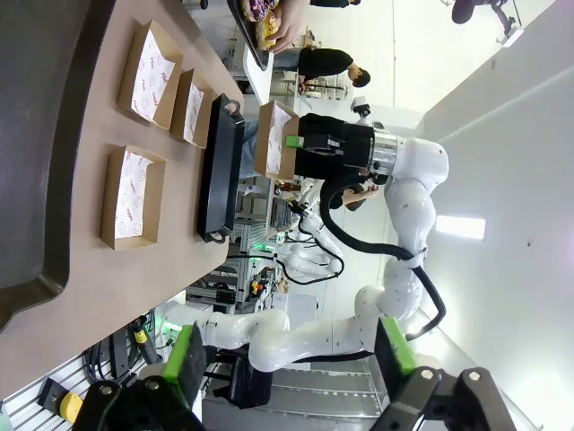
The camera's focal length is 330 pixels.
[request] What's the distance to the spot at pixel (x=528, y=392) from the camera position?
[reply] About 1.55 m
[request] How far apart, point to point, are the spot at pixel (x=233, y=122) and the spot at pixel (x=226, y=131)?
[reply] About 0.09 m
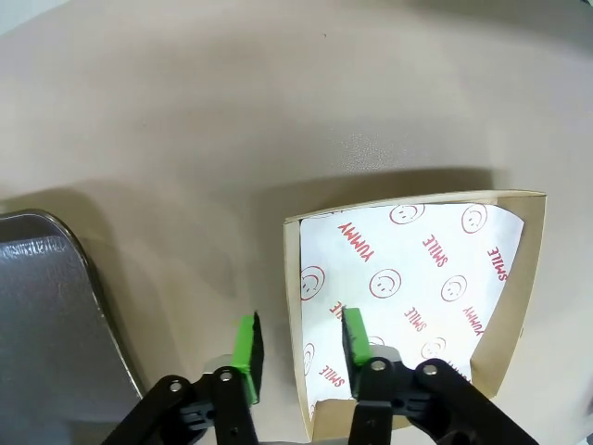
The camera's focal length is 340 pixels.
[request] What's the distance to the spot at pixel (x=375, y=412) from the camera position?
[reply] About 0.08 m
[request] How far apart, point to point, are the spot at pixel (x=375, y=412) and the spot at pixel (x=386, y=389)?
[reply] About 0.01 m
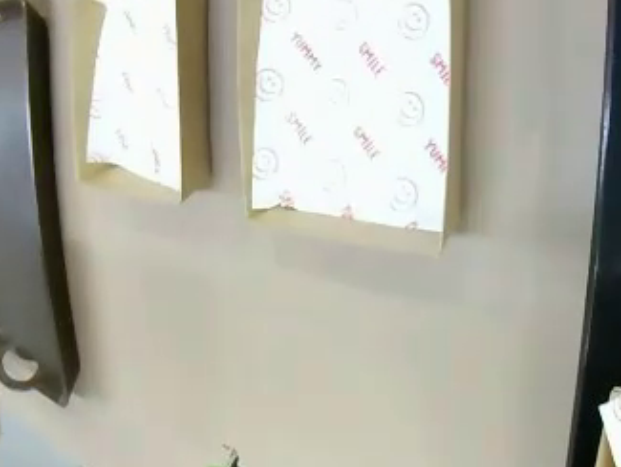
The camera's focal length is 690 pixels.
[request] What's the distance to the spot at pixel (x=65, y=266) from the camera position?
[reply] About 0.62 m
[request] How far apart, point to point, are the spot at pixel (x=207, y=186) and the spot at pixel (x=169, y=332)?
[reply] About 0.13 m
